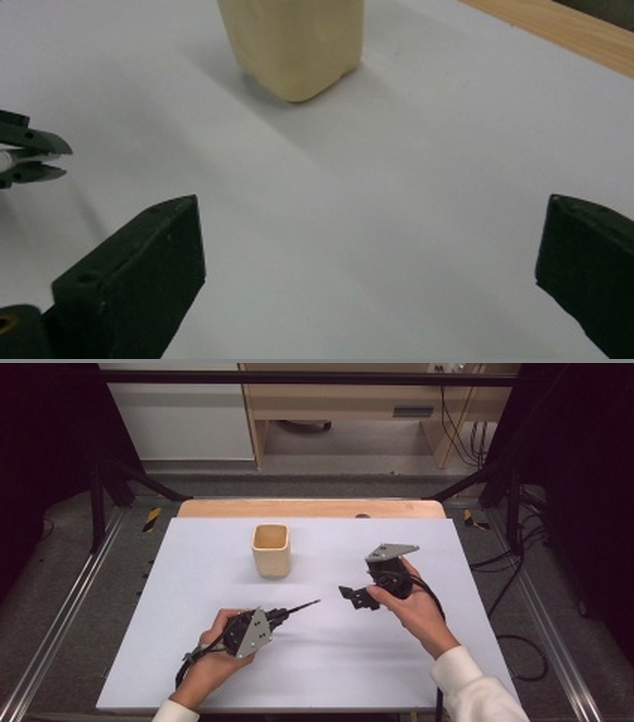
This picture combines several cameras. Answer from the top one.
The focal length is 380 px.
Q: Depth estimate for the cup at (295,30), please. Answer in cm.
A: 23.3 cm
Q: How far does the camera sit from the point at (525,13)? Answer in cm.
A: 35.9 cm
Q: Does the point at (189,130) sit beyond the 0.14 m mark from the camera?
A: yes
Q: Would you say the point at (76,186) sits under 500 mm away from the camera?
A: yes
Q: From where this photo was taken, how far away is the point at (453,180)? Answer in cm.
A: 23.7 cm
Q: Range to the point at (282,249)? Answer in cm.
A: 22.0 cm
